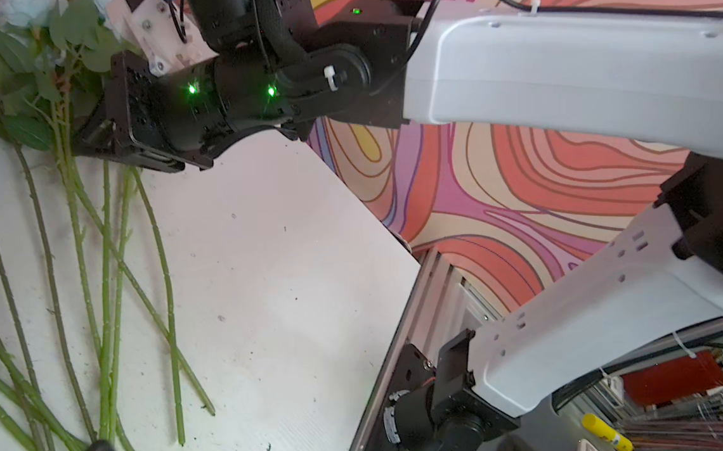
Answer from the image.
[INFO] farther one between the spot at column 93, row 275 and the spot at column 217, row 181: the spot at column 217, row 181
[INFO] the spot at column 245, row 316/the spot at column 33, row 342 closer to camera: the spot at column 33, row 342
[INFO] the spot at column 317, row 264/the spot at column 476, row 202 closer to camera: the spot at column 317, row 264
[INFO] lens-to-spot at column 470, row 436 distance: 41.1 cm
[INFO] the spot at column 476, row 202 ↔ the spot at column 33, row 342 distance: 58.4 cm
[INFO] distance between the spot at column 217, row 181 and the spot at column 245, row 316: 16.3 cm
